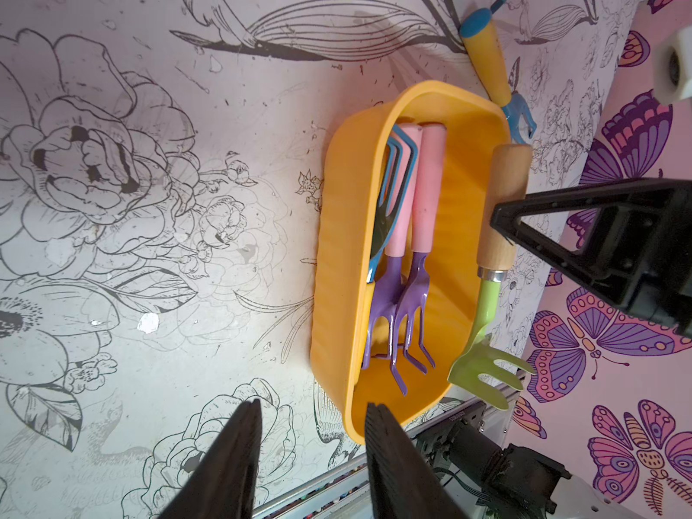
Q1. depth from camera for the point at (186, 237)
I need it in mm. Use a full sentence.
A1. The distance between the lens and the point at (186, 237) is 165 millimetres.

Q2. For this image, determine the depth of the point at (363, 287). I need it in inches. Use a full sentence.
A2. The distance from the camera to the point at (363, 287) is 7.1 inches.

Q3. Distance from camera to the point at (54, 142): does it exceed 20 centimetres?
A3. no

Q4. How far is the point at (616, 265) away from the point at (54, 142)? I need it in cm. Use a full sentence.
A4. The distance of the point at (616, 265) from the point at (54, 142) is about 27.9 centimetres.

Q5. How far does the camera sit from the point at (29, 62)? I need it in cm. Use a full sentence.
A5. The distance from the camera to the point at (29, 62) is 10.7 centimetres.

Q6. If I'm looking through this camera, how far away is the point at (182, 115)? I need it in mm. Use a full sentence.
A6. In this image, the depth of the point at (182, 115) is roughly 149 millimetres.

